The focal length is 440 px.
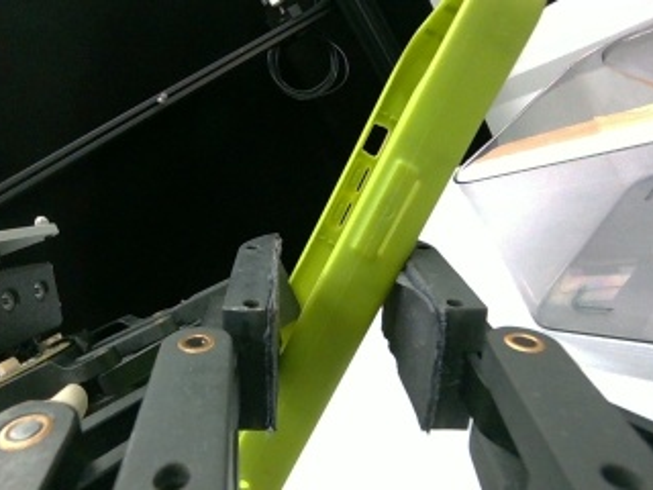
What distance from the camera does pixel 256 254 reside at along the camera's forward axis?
0.10 meters

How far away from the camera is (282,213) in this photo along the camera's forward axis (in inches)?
54.85

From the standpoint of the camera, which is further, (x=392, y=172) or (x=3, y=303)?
(x=3, y=303)

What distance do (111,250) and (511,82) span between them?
139.4 centimetres

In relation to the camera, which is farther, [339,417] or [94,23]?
[94,23]

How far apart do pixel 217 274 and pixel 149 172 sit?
0.34 m

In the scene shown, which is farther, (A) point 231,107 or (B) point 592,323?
(A) point 231,107

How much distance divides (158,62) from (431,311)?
4.203 feet

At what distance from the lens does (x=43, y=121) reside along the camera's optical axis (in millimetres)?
1025

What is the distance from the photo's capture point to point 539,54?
56.54 inches

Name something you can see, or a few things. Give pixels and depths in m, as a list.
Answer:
- case [394,184]: 0.090 m

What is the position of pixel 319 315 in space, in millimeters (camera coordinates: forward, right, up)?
(95, -2, -15)

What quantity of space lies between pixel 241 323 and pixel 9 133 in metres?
1.21

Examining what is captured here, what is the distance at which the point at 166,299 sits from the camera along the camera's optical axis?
1.19 metres

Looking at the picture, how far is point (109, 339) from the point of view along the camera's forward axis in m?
0.18

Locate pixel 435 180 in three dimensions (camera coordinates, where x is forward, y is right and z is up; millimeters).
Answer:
(91, 22, 13)

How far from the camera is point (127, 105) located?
111.4cm

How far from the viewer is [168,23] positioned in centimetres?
117.9
